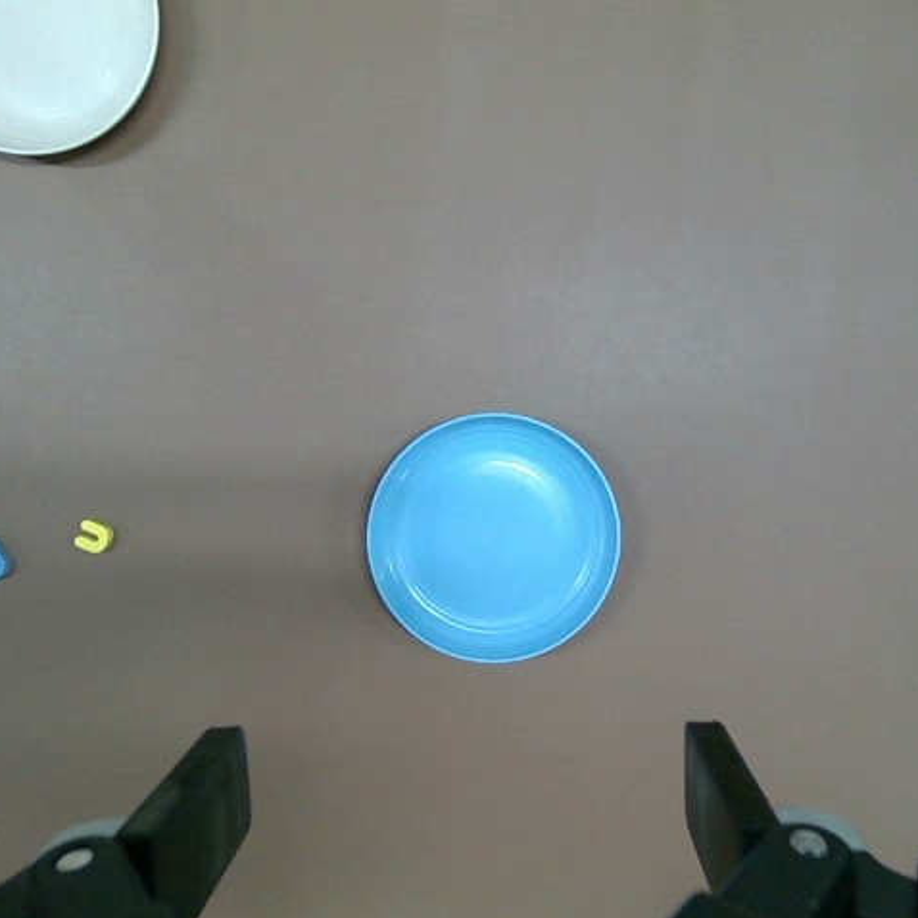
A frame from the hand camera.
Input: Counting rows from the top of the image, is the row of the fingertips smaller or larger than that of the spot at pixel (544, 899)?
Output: smaller
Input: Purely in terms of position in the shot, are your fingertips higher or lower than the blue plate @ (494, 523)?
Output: lower
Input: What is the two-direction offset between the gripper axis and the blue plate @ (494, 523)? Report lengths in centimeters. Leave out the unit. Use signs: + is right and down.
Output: (-0.3, 3.8)
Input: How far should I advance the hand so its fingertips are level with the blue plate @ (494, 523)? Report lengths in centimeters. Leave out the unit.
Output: 43.1
